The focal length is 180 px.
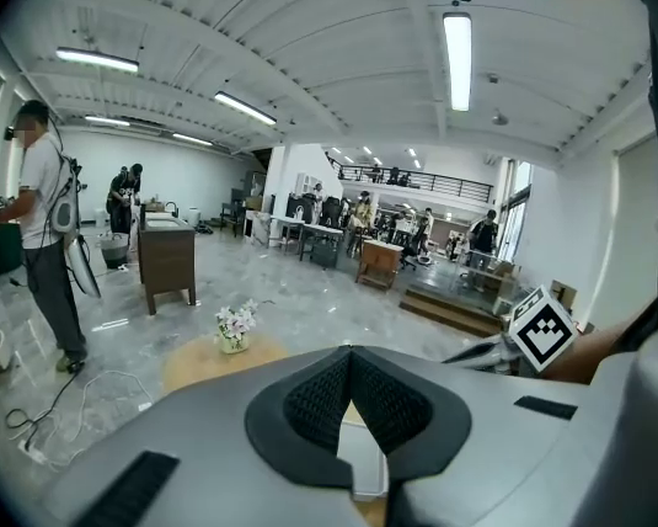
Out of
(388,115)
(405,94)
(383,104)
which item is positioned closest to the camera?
(405,94)

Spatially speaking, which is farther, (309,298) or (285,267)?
(285,267)

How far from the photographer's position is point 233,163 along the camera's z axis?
17.702 ft

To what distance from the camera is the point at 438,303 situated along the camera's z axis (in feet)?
8.077

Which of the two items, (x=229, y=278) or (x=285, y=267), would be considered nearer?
(x=229, y=278)

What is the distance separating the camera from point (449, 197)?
4178 millimetres

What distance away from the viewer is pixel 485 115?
1601 millimetres

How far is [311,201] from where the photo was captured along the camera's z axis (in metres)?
4.713

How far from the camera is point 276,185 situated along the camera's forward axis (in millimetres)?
5039

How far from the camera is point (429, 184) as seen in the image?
443.6 cm

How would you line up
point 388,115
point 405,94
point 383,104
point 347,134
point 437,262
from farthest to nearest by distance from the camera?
point 437,262 > point 347,134 > point 388,115 > point 383,104 > point 405,94

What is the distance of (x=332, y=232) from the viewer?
11.646 feet

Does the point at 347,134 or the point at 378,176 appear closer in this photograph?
the point at 347,134

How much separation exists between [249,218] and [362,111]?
11.653 ft

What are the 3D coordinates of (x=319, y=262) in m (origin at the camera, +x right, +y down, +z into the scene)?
(-0.219, -0.014, 4.081)

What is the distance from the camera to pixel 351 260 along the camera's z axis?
4468 mm

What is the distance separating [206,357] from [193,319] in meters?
1.120

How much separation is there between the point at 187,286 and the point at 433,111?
388.7cm

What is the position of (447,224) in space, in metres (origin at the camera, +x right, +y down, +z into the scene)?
(3.362, -1.103, 4.606)

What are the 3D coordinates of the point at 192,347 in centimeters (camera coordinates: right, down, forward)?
(-61.8, 37.9, 70.6)

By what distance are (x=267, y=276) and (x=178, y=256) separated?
1483 mm

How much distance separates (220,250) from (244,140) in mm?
3567

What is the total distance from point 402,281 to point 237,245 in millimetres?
3866
